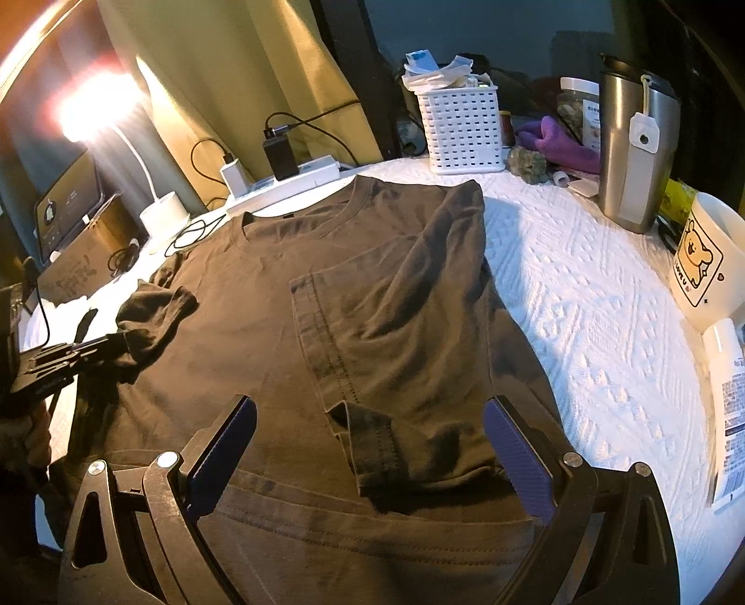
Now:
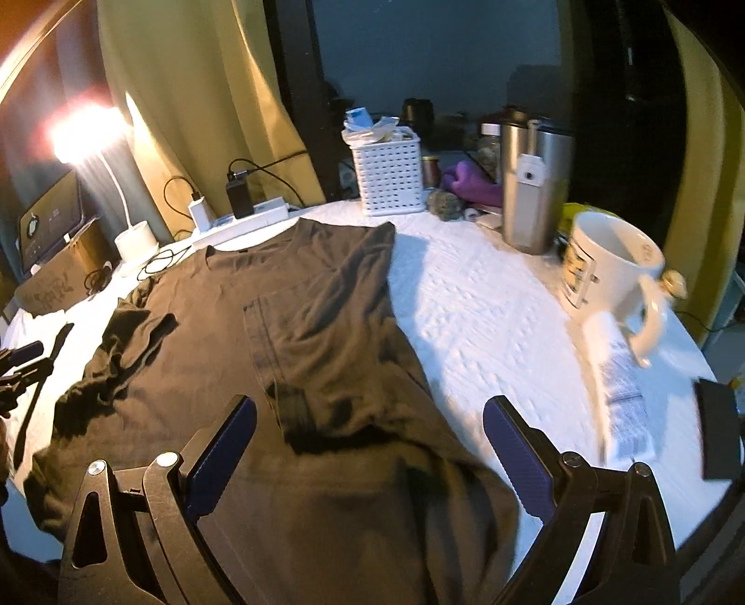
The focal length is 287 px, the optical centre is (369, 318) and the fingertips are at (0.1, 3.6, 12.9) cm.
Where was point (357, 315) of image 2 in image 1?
[455, 302]
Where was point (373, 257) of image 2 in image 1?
[464, 223]
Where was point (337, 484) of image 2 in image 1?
[443, 560]
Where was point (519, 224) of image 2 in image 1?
[629, 195]
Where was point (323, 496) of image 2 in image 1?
[422, 576]
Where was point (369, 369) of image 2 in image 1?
[481, 384]
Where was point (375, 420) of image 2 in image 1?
[494, 466]
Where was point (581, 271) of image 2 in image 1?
[706, 265]
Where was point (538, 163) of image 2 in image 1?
[653, 125]
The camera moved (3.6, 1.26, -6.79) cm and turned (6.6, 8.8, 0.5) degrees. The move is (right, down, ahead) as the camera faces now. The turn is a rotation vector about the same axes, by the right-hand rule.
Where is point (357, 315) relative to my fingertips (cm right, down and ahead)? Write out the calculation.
In image 1: (455, 302)
Lens distortion: small
Corrected for the turn = (455, 302) rotated by (-6.6, -8.8, -0.5) degrees = (409, 335)
Parallax in x = 409 - 357 = 52 px
Pixels from centre = 409 - 369 = 40 px
Depth = (focal length * move right - pixels from centre * move ahead) / parallax = (287 * 3.6 - 40 * (-6.79)) / 52 = (1033.2 - (-271.6)) / 52 = 1304.8 / 52 = 25.1 cm
Right of the camera = (x - centre x) * depth / focal length = (357 - 369) * 25.1 / 287 = -1.0 cm
Down from the camera = (y - centre y) * depth / focal length = (315 - 318) * 25.1 / 287 = -0.3 cm
From the fingertips = (right, down, depth) - fingertips = (-1.0, -0.3, 25.1) - (0.1, 3.6, 12.9) = (-1.1, -3.9, 12.2) cm
Between the fingers? no
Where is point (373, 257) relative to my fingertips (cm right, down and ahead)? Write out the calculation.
In image 1: (464, 223)
Lens distortion: too large to triangulate
Depth ~ 29.0 cm
Right of the camera = (x - centre x) * depth / focal length = (373 - 369) * 29.0 / 287 = 0.4 cm
Down from the camera = (y - centre y) * depth / focal length = (257 - 318) * 29.0 / 287 = -6.2 cm
From the fingertips = (right, down, depth) - fingertips = (0.4, -6.2, 29.0) - (0.1, 3.6, 12.9) = (0.3, -9.8, 16.1) cm
Between the fingers? no
